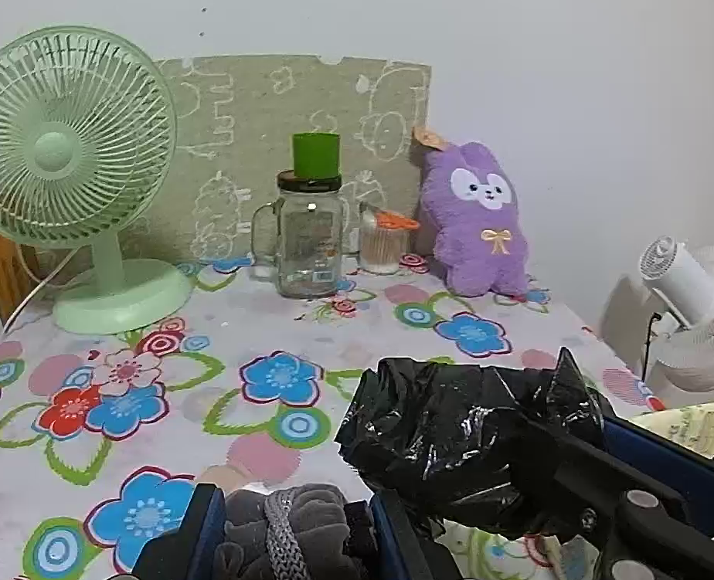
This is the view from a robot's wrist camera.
Question: The spot at pixel (485, 11) — depth? Round it. Tell me briefly.
Answer: Estimated at 59 centimeters.

Question: Estimate the camera's range to the spot at pixel (43, 14). Round it. Answer in a sentence.
Answer: That's 44 centimeters.

Question: Give an estimate of the distance between the spot at pixel (1, 303) and the spot at pixel (487, 354). Round it. Tell me briefly.
Answer: Roughly 64 centimeters in a straight line.

Question: Estimate how far the spot at pixel (485, 11) lies from the spot at pixel (43, 14) in the physical scene. Round it. Tell me briefly.
Answer: Best guess: 59 centimeters.

Question: When you look at this picture and think about how far things are from the camera, which would you say is nearer, the spot at pixel (481, 197) or the spot at pixel (487, 354)? Answer in a sentence.
Answer: The spot at pixel (487, 354) is nearer.

